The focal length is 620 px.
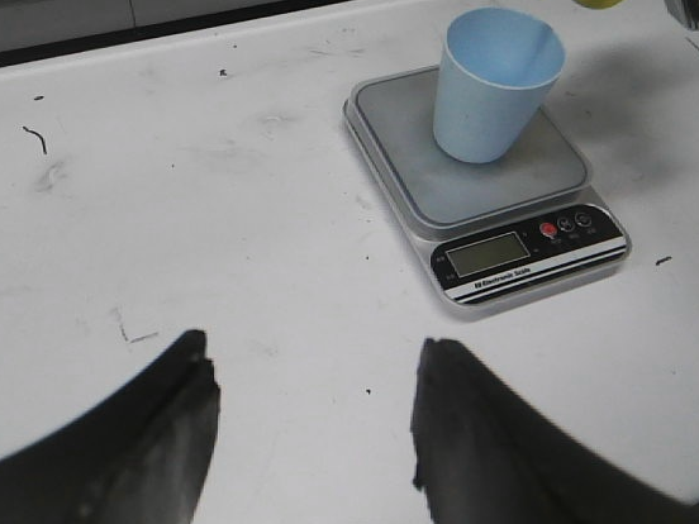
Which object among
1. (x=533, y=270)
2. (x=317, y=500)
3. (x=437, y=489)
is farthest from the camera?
(x=533, y=270)

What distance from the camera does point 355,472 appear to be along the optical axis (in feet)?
1.178

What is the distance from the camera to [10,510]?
61 mm

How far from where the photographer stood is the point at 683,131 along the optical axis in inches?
20.97

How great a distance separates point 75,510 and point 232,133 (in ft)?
1.466

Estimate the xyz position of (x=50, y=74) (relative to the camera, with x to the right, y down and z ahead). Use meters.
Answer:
(-0.247, -0.155, 0.502)

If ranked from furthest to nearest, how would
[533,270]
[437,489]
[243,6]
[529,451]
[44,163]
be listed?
[243,6], [44,163], [533,270], [437,489], [529,451]

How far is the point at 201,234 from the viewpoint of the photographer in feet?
1.421

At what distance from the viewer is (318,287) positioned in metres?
0.419

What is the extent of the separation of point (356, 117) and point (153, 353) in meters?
0.221

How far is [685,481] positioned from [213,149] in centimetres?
38.2

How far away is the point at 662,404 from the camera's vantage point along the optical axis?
40.0 cm

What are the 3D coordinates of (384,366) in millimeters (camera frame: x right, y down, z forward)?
(22, 65, 394)

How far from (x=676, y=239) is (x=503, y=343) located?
0.169m

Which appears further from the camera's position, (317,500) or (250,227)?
(250,227)

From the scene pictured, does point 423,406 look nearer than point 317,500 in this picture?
Yes

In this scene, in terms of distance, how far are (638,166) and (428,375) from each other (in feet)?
1.491

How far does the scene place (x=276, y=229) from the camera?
17.35 inches

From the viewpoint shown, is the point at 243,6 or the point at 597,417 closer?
the point at 597,417

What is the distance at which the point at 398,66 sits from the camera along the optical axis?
54.7 centimetres

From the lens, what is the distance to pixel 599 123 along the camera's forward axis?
530 mm

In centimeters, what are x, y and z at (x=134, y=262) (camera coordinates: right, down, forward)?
(-14.5, 0.0, 41.6)

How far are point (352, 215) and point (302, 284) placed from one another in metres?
0.069
